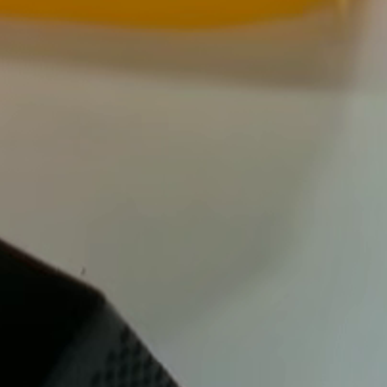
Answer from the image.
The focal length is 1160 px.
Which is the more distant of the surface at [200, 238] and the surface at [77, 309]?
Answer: The surface at [200, 238].
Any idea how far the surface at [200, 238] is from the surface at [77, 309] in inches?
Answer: 4.9 in.
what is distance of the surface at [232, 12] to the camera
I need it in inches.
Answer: 10.7 in.
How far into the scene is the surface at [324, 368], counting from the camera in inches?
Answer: 9.7 in.
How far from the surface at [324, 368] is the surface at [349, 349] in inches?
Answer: 0.3 in.
